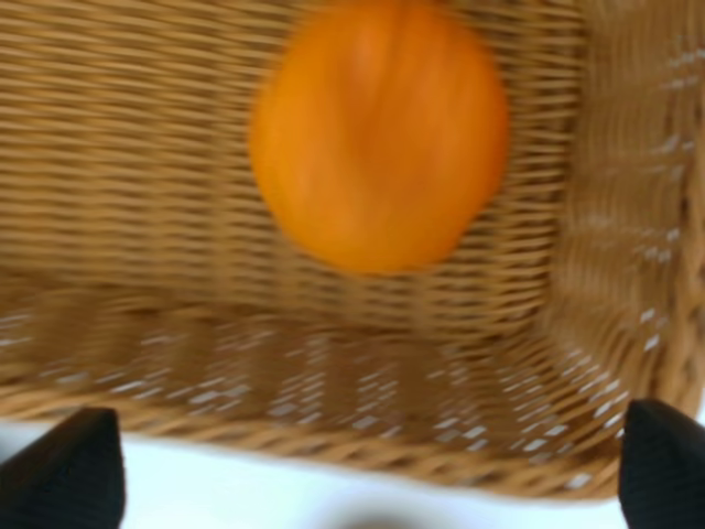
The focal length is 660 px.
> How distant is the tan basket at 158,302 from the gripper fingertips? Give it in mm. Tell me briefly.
Around 148 millimetres, I'd say.
